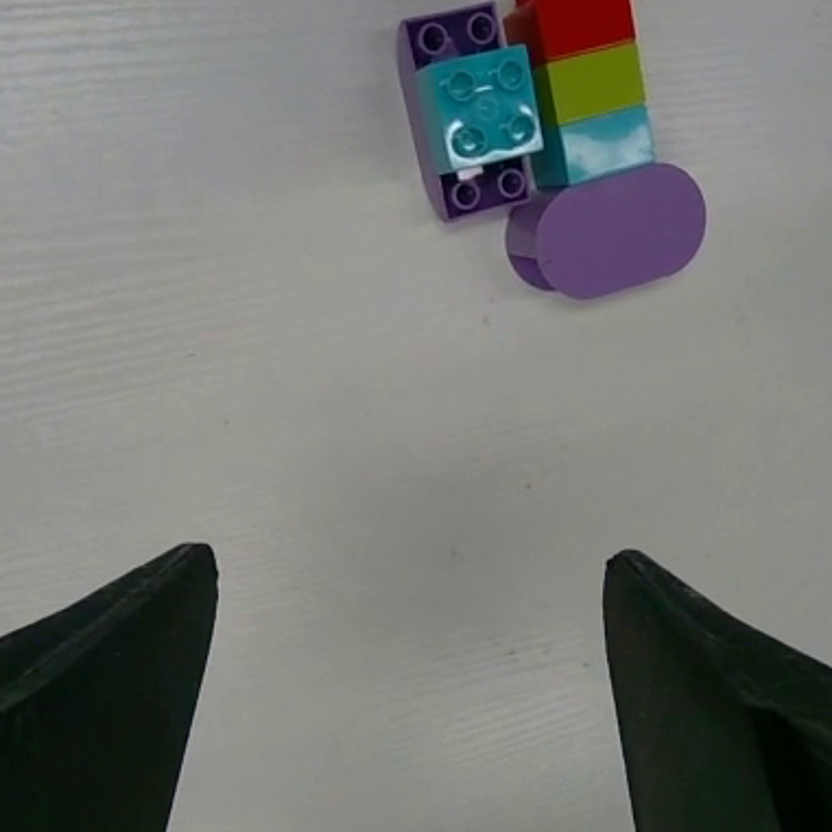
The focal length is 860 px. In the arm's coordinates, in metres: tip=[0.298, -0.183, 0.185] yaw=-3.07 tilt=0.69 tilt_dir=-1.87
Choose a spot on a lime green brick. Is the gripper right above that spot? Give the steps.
Lime green brick: pixel (590, 84)
Where the gripper would land: (286, 406)
Error right in the image ≈ 0.095 m
Error up in the image ≈ 0.105 m
Image right, in the arm's axes = (cos(yaw), sin(yaw)) = (cos(-3.07), sin(-3.07)) = (-0.997, -0.072)
Image up, in the arm's axes = (-sin(yaw), cos(yaw)) = (0.072, -0.997)
Move = error right · image right + error up · image up = 0.095 · (-0.997, -0.072) + 0.105 · (0.072, -0.997) = (-0.087, -0.112) m
Target = tip + move = (0.298, -0.183) + (-0.087, -0.112) = (0.211, -0.295) m
Length of the move = √((-0.087)² + (-0.112)²) = 0.142 m
Lined up (within 0.02 m)? 0.142 ≥ 0.02, so no
